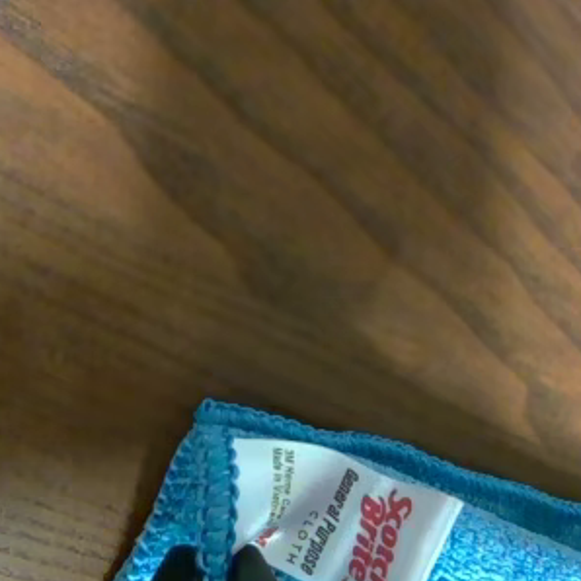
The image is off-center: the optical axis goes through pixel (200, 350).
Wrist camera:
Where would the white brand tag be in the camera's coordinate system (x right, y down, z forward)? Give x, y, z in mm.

26, 32, 116

